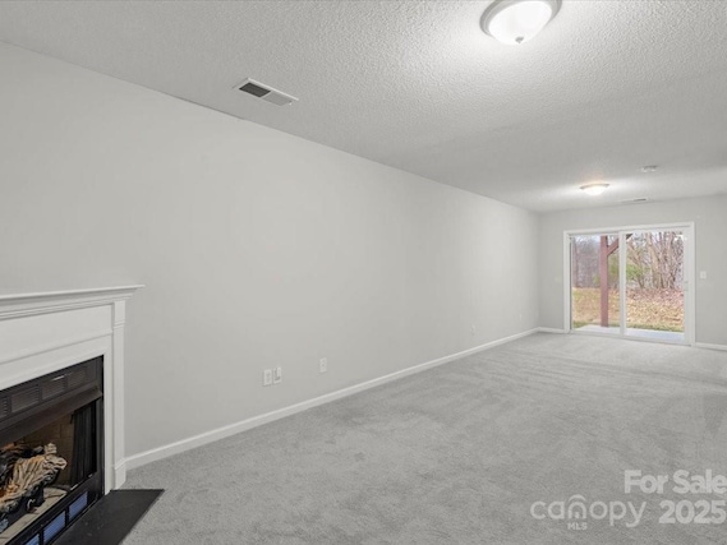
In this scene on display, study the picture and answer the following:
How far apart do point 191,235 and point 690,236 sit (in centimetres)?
768

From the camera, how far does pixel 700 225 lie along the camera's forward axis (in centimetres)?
661

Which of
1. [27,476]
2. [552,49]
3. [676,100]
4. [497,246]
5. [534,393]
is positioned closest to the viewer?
[27,476]

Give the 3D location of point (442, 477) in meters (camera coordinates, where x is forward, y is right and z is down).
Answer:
(2.45, 0.48, 1.27)

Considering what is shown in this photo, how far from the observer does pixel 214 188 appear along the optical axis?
2.95m

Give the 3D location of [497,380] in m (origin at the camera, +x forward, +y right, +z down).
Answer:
(4.54, 1.52, 1.24)

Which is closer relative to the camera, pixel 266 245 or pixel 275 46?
pixel 275 46

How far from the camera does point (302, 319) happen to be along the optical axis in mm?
3585

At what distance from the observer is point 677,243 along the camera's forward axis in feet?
23.0

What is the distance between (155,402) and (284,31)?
2435 mm

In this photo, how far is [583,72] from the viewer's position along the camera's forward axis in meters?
2.49

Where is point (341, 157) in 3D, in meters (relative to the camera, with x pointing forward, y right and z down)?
(4.01, -0.23, -1.18)

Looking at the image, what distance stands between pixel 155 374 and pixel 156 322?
36 centimetres

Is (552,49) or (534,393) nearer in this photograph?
(552,49)

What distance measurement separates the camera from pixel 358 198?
420cm

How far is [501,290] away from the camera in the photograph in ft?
22.5

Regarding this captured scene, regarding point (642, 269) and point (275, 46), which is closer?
point (275, 46)

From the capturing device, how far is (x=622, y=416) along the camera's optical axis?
3461 mm

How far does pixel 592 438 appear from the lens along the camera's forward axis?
3015mm

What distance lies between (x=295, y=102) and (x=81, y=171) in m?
1.48

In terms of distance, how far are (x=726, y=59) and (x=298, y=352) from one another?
3.53m

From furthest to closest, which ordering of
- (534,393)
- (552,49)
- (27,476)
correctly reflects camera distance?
1. (534,393)
2. (552,49)
3. (27,476)

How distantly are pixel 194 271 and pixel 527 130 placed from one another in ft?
9.93
